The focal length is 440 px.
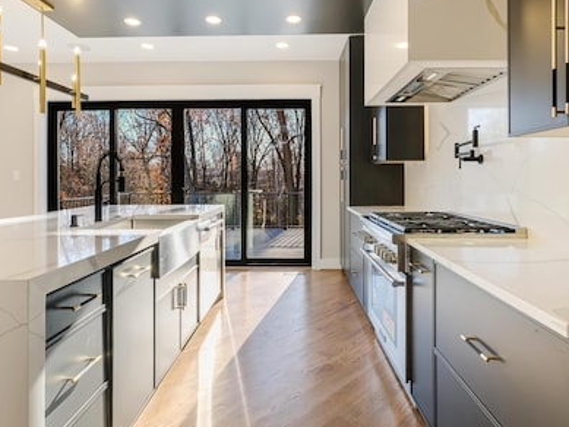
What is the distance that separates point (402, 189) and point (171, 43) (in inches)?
117

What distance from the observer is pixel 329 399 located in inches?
95.1

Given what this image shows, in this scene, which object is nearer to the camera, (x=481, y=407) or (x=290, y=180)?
(x=481, y=407)

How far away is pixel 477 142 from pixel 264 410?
6.50ft

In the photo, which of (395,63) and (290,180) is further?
(290,180)

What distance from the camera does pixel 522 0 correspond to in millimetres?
1294

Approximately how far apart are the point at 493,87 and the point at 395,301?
1347 mm

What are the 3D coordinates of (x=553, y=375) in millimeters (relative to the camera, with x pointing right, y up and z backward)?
(630, -374, -1063)

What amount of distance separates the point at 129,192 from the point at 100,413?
448 cm

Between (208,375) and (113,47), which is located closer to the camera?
(208,375)

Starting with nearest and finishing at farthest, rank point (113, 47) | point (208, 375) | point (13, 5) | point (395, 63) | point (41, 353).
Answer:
point (41, 353) < point (395, 63) < point (208, 375) < point (13, 5) < point (113, 47)

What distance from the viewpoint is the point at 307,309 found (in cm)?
397

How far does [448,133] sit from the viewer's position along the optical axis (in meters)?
3.29

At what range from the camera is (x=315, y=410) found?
2314 mm

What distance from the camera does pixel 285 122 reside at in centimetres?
568

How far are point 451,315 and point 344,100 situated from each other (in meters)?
3.61

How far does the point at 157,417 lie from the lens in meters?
2.24

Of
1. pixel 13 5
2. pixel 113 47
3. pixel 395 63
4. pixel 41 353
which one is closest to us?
pixel 41 353

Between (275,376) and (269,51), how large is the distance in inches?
148

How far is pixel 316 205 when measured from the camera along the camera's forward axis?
18.4ft

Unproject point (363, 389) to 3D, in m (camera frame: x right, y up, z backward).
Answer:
(0.44, -0.96, -2.52)

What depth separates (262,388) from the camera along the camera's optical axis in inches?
100.0

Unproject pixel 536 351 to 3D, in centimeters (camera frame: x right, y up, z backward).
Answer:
(63, -34, -113)
